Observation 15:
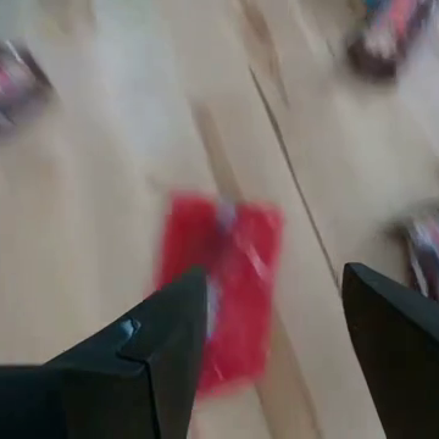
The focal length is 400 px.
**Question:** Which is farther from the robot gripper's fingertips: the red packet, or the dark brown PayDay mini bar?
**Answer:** The dark brown PayDay mini bar

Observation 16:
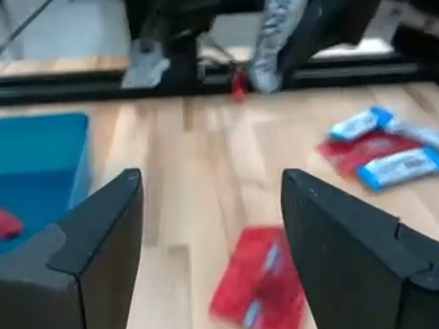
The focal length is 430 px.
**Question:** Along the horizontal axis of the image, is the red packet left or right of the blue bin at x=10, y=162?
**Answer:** Right

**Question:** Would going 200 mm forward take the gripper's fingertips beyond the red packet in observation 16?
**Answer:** Nope

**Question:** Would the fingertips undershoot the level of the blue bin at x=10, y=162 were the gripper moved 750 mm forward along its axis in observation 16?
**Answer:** Nope

